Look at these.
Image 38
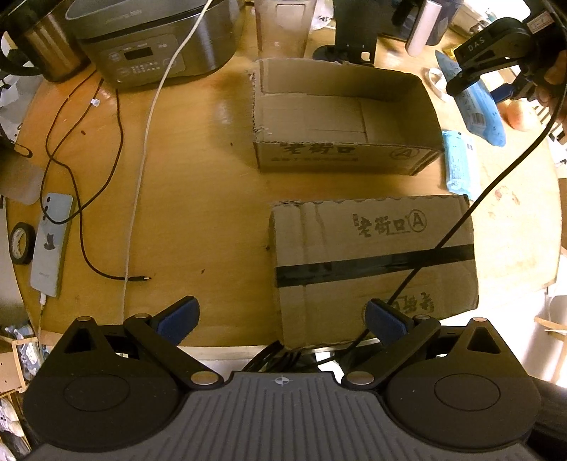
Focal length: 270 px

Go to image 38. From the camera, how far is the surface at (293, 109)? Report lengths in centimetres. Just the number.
33.8
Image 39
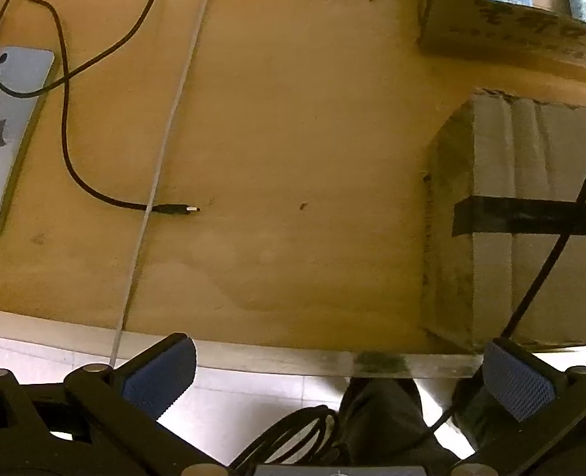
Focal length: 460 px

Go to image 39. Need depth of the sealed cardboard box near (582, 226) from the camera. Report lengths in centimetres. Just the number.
20.0
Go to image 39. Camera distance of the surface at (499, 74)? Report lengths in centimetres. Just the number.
29.7
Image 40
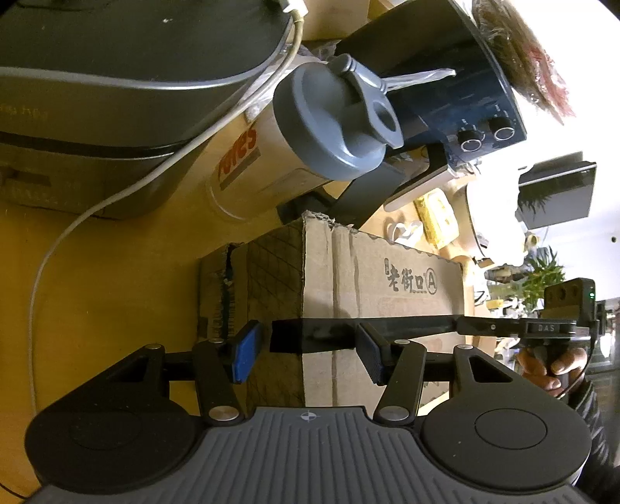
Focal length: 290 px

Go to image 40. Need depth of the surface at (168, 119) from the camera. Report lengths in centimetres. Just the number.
9.6
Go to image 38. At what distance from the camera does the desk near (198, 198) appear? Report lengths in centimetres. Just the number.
31.7
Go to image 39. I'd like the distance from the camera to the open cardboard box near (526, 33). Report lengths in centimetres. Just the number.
24.8
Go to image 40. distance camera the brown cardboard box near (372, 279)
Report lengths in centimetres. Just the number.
16.3
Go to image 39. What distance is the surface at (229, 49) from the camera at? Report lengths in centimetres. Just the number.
31.2
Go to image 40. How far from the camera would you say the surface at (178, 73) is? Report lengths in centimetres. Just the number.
7.8
